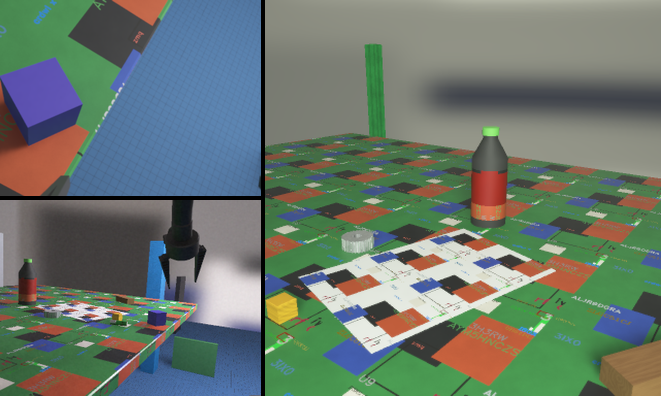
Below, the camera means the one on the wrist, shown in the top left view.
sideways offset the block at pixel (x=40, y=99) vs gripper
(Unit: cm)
left: 7.6 centimetres
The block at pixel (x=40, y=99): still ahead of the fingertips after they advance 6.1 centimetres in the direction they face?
yes
